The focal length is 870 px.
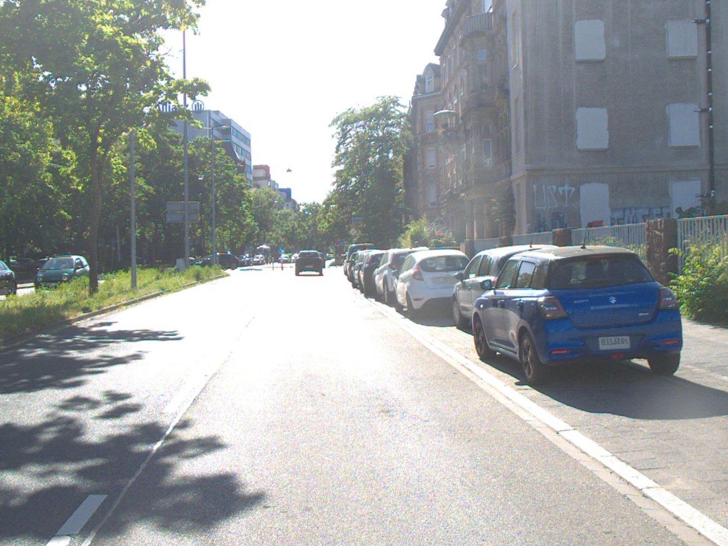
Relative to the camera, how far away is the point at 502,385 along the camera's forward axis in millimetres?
10044

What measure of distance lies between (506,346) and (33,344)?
745cm

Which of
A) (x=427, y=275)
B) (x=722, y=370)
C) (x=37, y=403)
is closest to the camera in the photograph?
(x=37, y=403)

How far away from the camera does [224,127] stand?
180 ft

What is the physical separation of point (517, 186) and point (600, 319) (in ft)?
101

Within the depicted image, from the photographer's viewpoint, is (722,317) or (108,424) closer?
(108,424)

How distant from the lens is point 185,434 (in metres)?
7.18

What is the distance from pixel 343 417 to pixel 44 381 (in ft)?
12.9

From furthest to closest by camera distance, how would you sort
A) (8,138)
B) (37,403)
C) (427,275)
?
(8,138) → (427,275) → (37,403)

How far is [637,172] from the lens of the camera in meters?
38.0

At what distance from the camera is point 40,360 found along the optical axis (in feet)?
38.8

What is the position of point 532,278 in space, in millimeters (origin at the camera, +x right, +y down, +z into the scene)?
(2012, 58, 10482)

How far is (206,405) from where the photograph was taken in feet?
28.1

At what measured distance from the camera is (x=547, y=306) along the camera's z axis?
32.3 ft

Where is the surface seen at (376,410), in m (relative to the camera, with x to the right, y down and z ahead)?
(0.12, 1.25, 8.38)

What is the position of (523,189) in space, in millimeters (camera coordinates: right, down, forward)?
(6985, -3507, 38334)

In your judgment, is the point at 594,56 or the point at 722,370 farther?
the point at 594,56

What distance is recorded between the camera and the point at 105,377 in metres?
10.3

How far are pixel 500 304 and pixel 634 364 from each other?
1.77 m

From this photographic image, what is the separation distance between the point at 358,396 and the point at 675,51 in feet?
110

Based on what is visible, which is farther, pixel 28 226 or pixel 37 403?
pixel 28 226

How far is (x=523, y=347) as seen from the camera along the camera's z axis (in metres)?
10.6

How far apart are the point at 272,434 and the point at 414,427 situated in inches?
50.9
